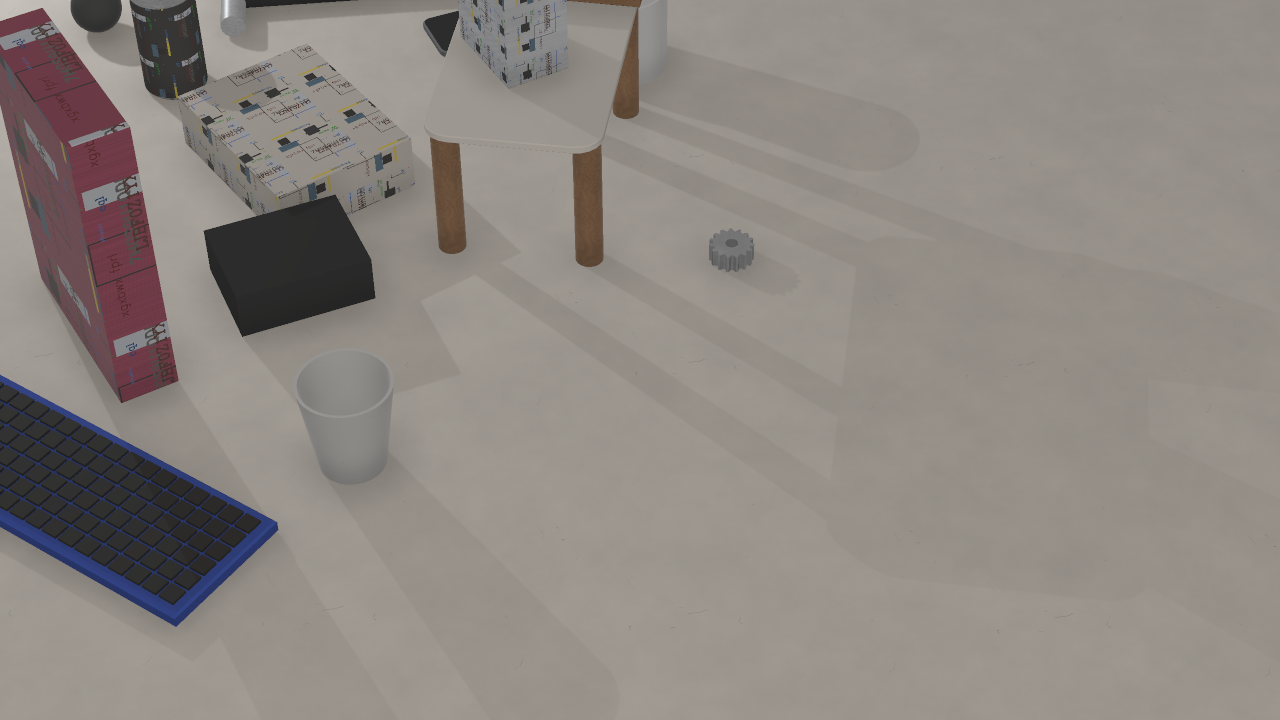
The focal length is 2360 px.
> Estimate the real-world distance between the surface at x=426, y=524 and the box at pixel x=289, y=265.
32 cm
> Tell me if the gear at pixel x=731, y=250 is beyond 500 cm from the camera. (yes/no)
no
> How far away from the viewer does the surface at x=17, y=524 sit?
201 cm
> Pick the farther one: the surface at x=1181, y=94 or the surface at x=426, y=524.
the surface at x=1181, y=94
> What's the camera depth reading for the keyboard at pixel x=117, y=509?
202 cm
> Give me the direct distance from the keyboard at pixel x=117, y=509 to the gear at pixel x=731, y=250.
63 cm
